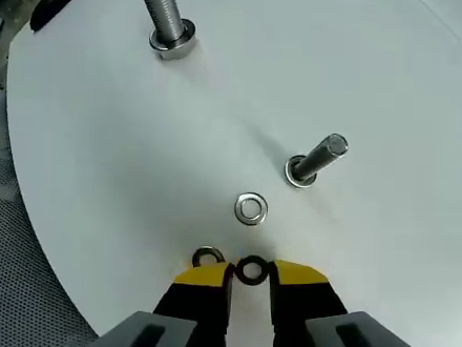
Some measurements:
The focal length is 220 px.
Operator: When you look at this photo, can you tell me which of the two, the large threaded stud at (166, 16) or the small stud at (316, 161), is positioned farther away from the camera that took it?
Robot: the large threaded stud
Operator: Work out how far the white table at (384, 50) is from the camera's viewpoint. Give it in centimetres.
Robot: ~15.8 centimetres
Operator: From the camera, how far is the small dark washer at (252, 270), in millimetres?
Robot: ~122 millimetres
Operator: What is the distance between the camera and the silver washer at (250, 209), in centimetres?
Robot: ~13.0 centimetres
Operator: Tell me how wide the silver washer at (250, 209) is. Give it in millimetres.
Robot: ~19 millimetres
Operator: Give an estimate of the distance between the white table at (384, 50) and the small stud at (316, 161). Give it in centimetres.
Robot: ~16.4 centimetres
